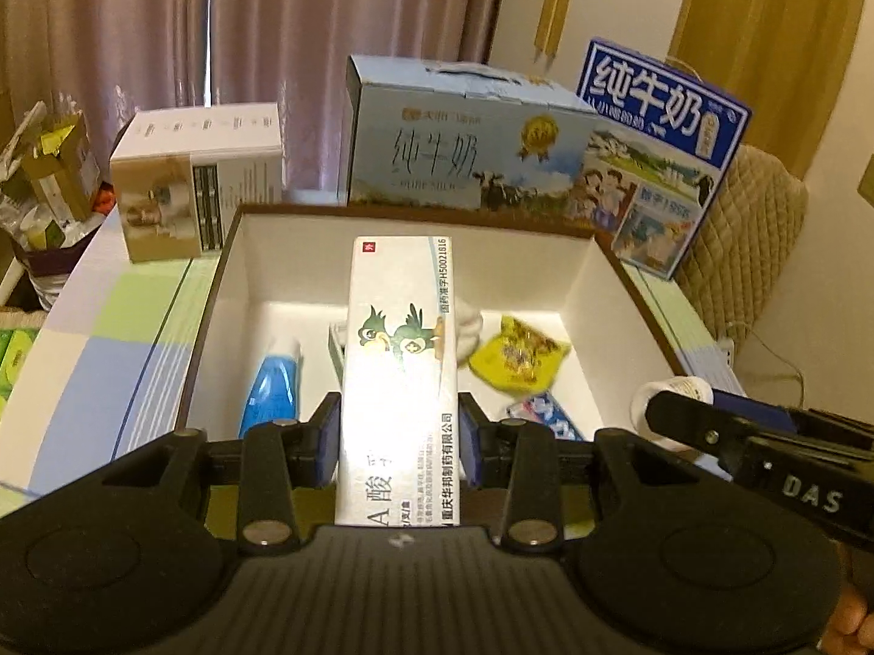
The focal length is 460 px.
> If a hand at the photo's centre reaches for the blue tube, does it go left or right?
left
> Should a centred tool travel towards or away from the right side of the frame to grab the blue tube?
away from
